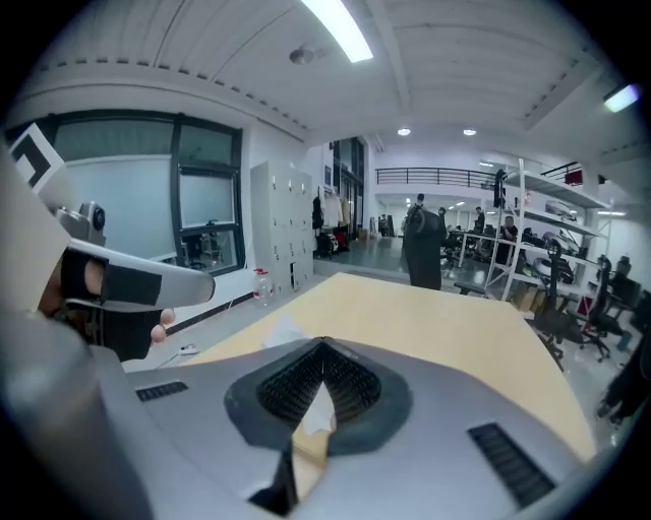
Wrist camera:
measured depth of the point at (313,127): 2.25 meters
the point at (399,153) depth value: 4.20 meters
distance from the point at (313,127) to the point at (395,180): 3.50 meters
